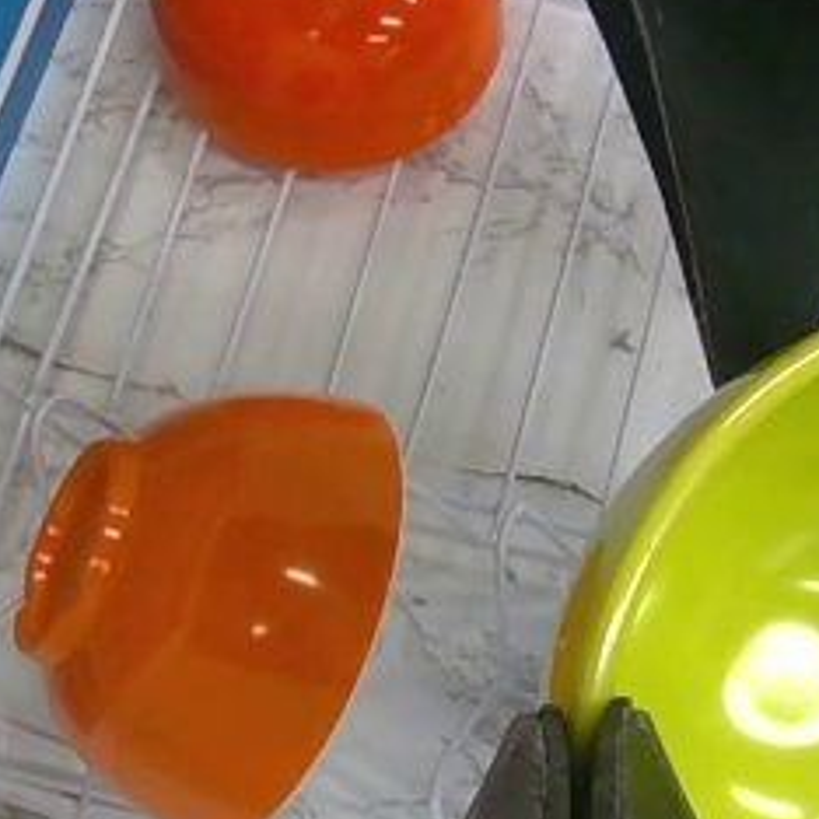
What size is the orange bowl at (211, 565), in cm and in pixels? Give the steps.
True size ≈ 9.9 cm
Opposite edges: (124, 793), (282, 397)
Size in pixels = √((282 − 124)² + (793 − 397)²) = 426 px
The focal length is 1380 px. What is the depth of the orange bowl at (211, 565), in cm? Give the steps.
Depth = focal length × true size / size in pixels = 1380 × 9.9 / 426 = 32.1 cm
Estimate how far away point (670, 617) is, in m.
0.180
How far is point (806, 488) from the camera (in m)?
0.183
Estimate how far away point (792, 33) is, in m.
0.219
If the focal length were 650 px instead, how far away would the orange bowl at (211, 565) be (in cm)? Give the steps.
Depth = focal length × true size / size in pixels = 650 × 9.9 / 426 = 15.1 cm
